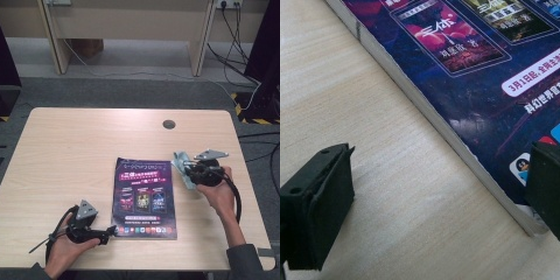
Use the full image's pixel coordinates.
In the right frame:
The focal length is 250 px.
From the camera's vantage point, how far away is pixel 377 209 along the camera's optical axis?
104mm

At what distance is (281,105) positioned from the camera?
0.398 ft

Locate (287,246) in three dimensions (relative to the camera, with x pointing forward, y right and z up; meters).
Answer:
(0.063, -0.033, -0.027)

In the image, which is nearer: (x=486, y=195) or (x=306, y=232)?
(x=306, y=232)

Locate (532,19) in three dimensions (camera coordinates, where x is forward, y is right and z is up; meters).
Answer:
(0.162, 0.072, 0.078)

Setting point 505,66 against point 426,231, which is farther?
point 505,66

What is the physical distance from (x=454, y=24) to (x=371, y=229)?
4.76 inches

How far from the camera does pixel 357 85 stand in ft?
0.43

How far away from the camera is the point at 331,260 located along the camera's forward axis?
0.306ft

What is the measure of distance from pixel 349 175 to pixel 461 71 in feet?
0.26

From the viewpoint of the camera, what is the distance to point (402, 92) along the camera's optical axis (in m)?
0.13

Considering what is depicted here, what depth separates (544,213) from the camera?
80 mm

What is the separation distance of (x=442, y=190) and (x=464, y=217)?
1.5 cm

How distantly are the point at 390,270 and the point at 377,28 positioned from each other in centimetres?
11.7

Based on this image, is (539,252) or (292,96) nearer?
(539,252)

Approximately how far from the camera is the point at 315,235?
0.06m

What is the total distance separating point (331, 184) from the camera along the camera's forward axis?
0.07 metres
